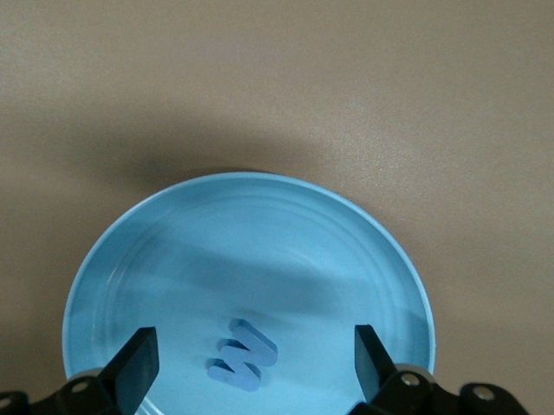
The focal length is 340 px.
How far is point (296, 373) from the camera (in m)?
0.198
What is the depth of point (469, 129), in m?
0.182
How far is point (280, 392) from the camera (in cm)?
19.9
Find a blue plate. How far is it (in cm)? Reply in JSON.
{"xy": [272, 251], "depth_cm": 18.8}
